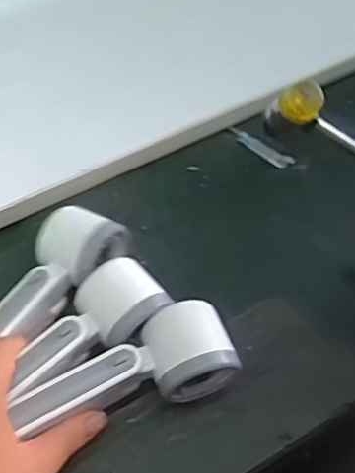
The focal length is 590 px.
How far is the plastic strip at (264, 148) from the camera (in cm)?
58.4
